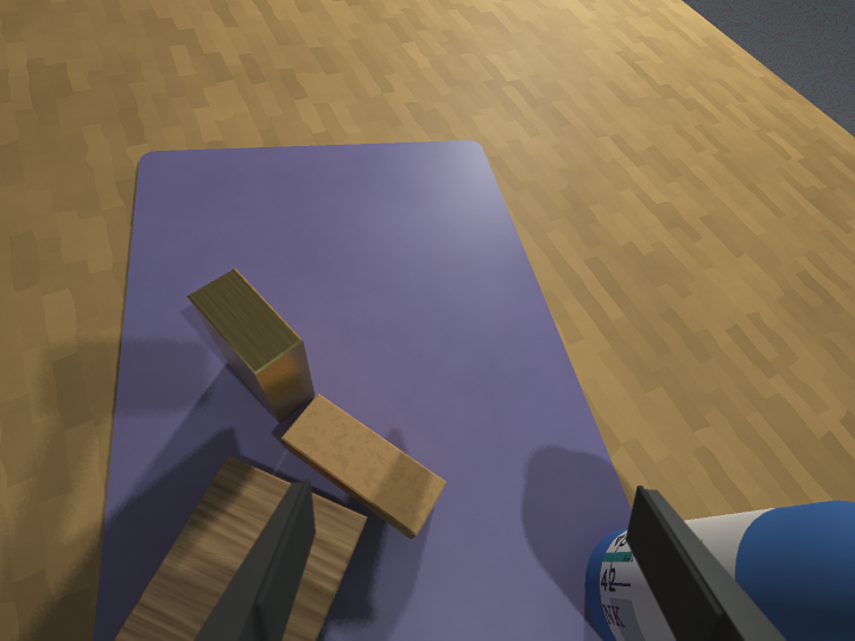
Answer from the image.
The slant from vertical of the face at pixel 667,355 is 90°.
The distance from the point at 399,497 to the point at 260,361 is 87 millimeters.
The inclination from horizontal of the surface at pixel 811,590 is 62°.
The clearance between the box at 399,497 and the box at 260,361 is 8 millimeters.
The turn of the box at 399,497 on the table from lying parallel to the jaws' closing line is 31°.
